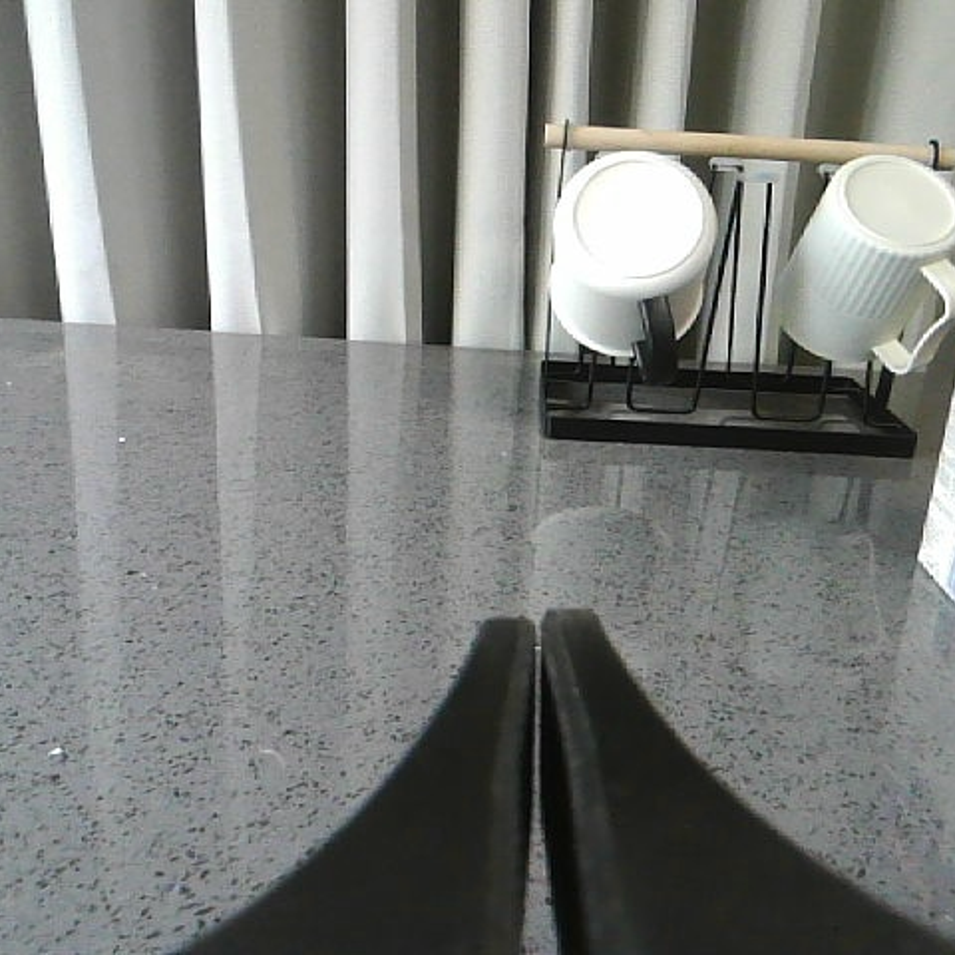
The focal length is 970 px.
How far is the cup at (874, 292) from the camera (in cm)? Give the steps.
Real size: about 11.8 cm
Endpoints: (838, 363), (936, 175)
Apparent size = sqrt((936 - 838)^2 + (363 - 175)^2) = 212 px
Distance = focal length * real size / apparent size = 970 * 11.8 / 212 = 54.0 cm
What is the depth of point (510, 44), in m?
0.684
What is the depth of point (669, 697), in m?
0.344
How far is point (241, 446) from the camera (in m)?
0.547
